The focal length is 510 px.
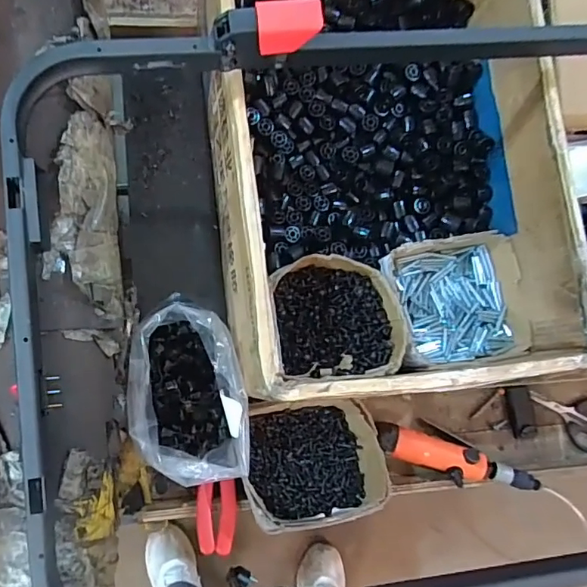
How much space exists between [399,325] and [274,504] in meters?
0.250

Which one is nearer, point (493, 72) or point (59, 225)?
point (59, 225)

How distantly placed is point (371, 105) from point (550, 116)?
19.7cm

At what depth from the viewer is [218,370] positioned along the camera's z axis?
21.68 inches

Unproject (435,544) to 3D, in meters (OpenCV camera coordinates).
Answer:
(0.376, 0.692, 1.454)

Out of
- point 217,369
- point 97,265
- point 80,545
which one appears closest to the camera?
point 80,545

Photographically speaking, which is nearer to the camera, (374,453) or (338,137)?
(374,453)

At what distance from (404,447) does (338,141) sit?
0.402 meters

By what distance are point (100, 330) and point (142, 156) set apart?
0.973 ft

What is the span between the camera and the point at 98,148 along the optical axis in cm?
45.2

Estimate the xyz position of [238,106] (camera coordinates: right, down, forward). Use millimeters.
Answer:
(-55, -176, 485)

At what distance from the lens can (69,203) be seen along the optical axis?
0.411 meters

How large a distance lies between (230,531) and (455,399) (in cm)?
36.3

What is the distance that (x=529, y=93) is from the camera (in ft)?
2.037

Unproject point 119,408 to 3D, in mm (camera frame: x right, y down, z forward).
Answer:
(-181, 120, 498)

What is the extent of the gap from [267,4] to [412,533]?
4.720 ft

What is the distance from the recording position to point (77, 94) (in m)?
0.433

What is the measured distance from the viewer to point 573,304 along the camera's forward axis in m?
0.588

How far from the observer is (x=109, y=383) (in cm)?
46.9

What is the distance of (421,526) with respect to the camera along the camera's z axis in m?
1.470

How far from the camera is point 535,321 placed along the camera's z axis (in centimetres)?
62.9

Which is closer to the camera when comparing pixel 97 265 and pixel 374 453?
pixel 97 265

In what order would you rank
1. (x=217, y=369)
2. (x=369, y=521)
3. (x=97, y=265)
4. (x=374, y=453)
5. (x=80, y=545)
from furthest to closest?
(x=369, y=521), (x=374, y=453), (x=217, y=369), (x=97, y=265), (x=80, y=545)
